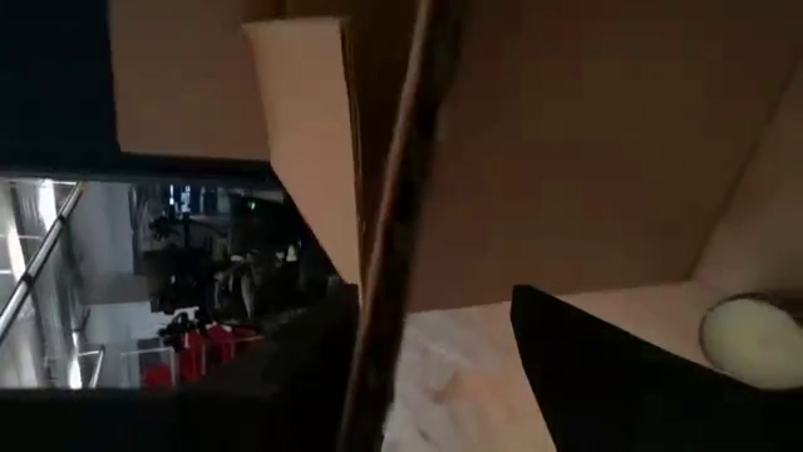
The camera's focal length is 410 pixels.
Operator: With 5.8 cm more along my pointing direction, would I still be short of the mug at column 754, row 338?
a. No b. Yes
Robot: b. Yes
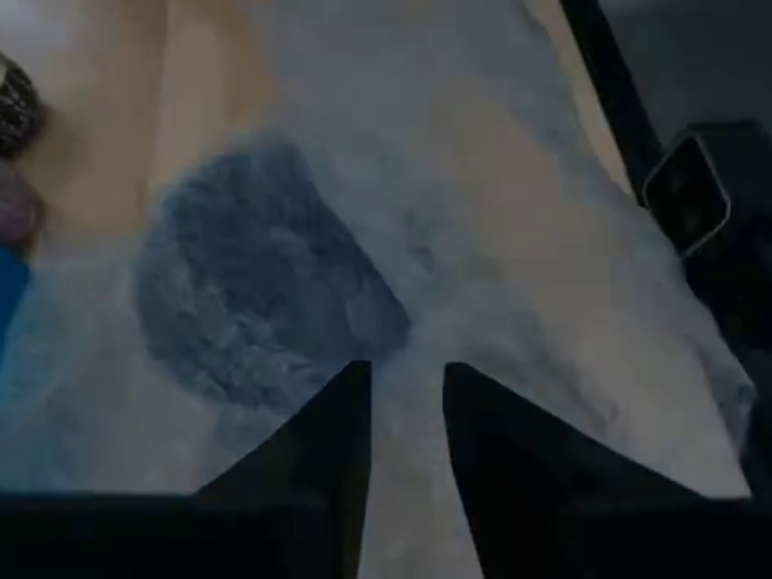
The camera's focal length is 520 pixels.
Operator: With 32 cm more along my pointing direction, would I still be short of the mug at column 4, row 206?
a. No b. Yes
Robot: a. No
